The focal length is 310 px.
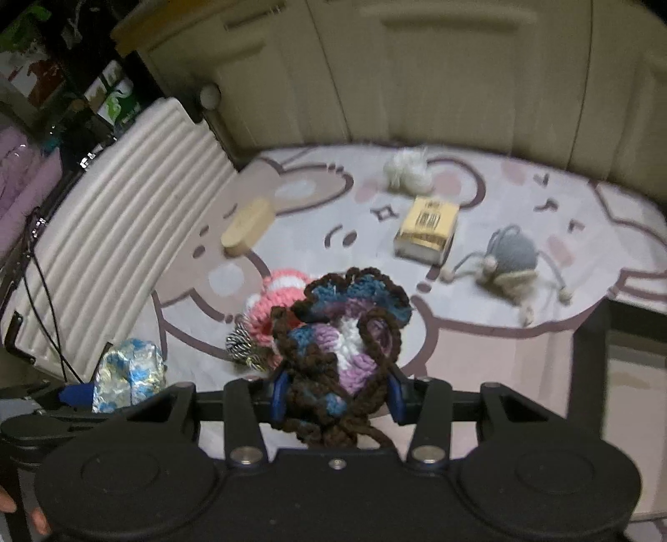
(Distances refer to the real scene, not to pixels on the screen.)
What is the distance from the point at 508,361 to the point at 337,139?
0.417 m

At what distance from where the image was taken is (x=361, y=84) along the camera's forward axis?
14.35 inches

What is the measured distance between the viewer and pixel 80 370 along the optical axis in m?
0.313

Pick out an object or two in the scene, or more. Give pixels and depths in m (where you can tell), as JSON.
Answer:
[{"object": "oval wooden block", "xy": [248, 227], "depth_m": 0.390}, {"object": "blue-flowered silver brocade pouch", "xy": [127, 373]}, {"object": "yellow tissue pack", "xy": [427, 223], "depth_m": 0.310}, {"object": "cartoon-print bed cover", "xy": [480, 346], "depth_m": 0.254}]

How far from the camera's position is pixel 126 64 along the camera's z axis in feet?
1.303

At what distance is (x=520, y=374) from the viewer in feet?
0.753

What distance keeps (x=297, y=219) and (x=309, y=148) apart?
0.171 meters

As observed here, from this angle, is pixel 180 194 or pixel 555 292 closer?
pixel 555 292

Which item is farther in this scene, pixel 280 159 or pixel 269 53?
pixel 280 159

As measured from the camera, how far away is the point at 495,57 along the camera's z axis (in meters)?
0.253

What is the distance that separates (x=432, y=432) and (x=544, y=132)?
42.5 centimetres

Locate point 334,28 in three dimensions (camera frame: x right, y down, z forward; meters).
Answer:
(-0.007, -0.334, 0.294)

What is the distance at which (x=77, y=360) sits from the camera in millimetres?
309

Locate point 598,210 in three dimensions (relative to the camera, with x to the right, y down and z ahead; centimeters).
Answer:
(33.8, -10.2, 29.0)

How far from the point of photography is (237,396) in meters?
0.082

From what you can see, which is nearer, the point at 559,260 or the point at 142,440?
the point at 142,440

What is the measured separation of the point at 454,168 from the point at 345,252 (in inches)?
7.70

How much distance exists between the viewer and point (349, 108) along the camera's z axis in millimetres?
410
